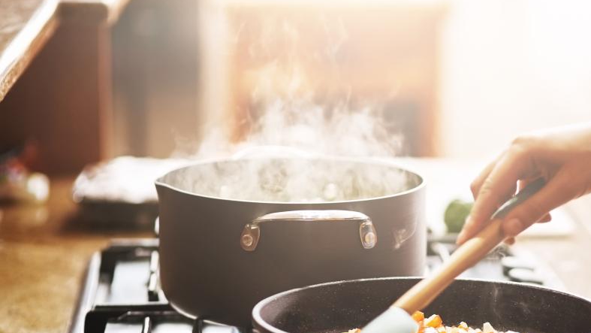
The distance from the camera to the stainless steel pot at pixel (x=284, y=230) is five feet.
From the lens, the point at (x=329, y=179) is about five feet away.
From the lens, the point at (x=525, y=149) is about five feet away.
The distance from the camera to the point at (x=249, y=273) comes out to five feet.
